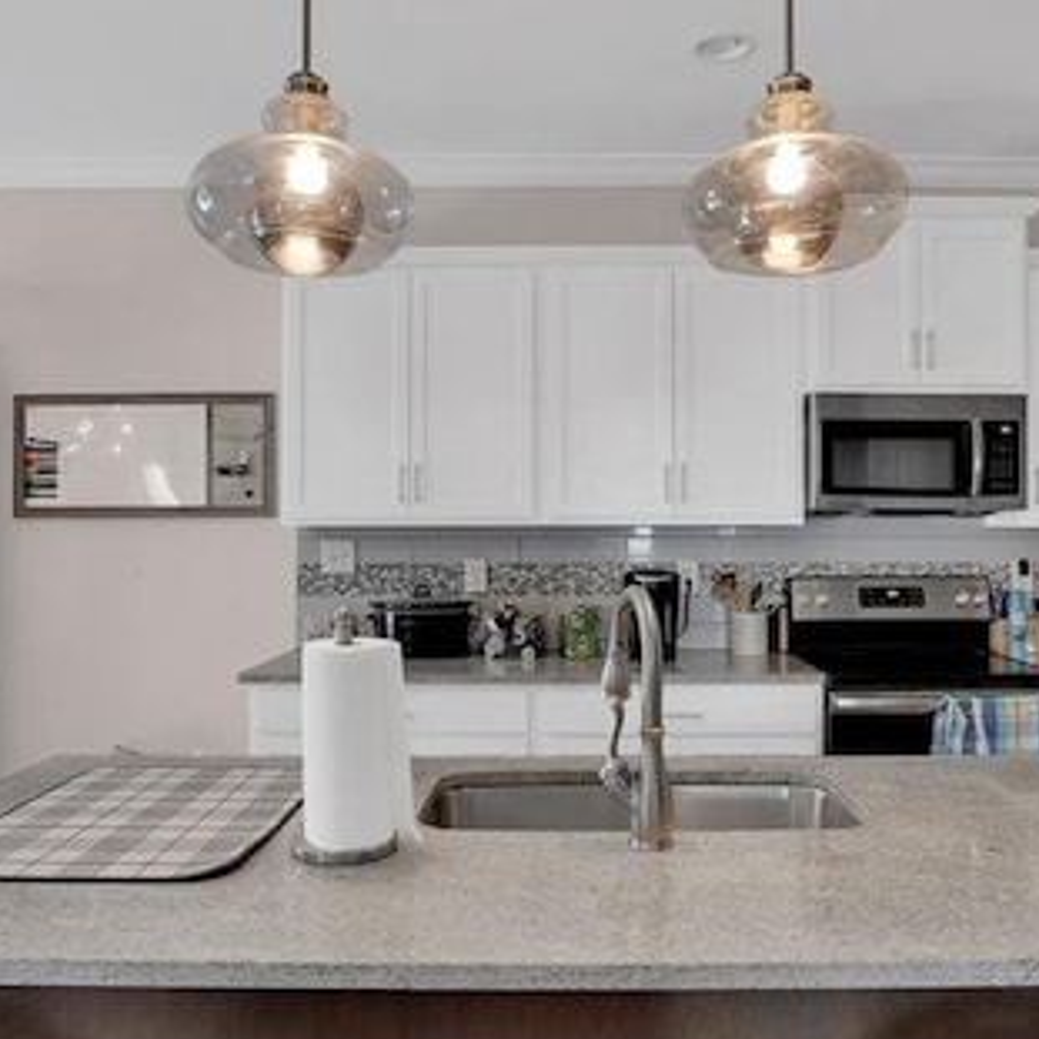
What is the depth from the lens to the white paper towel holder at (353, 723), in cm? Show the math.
Edges: (347, 612), (339, 864)
Real size parallel to the image plane ≈ 33.2 cm
Apparent size = √((347 − 339)² + (864 − 612)²) = 252 px
Focal length ≈ 1060 px
Distance from the camera = focal length × real size ÷ apparent size = 1060 × 33.2 ÷ 252 = 139.7 cm
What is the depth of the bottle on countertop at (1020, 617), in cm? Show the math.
Edges: (1020, 557), (1017, 663)
Real size parallel to the image plane ≈ 36.2 cm
Apparent size = √((1020 − 1017)² + (663 − 557)²) = 106 px
Distance from the camera = focal length × real size ÷ apparent size = 1060 × 36.2 ÷ 106 = 362.0 cm
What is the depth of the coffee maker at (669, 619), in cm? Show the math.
Edges: (626, 570), (677, 660)
Real size parallel to the image plane ≈ 34.5 cm
Apparent size = √((677 − 626)² + (660 − 570)²) = 103 px
Distance from the camera = focal length × real size ÷ apparent size = 1060 × 34.5 ÷ 103 = 355.0 cm
